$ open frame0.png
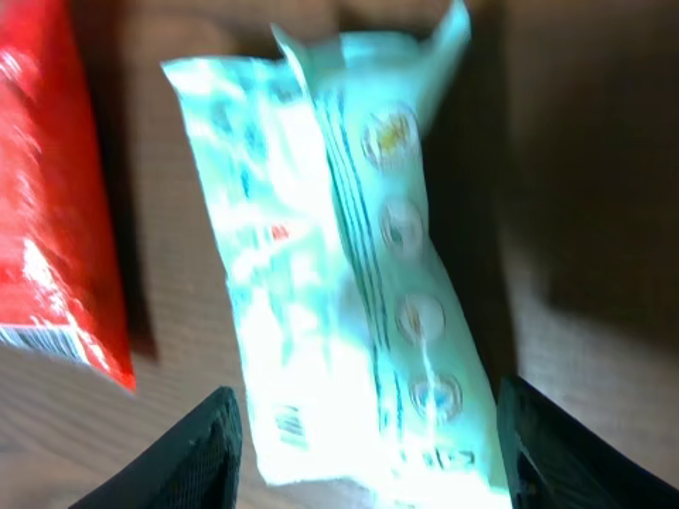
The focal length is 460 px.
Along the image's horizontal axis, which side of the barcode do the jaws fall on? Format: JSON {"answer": "right"}
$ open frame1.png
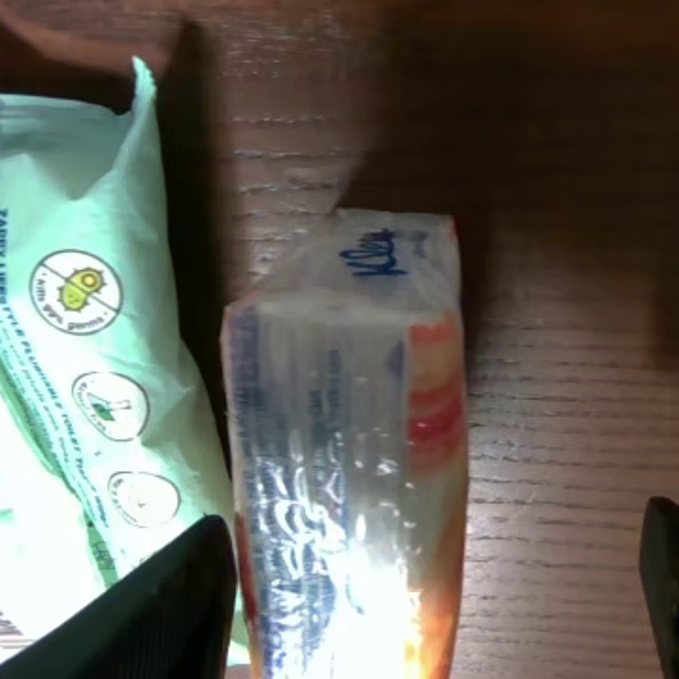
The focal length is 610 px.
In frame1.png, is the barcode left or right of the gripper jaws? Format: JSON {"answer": "left"}
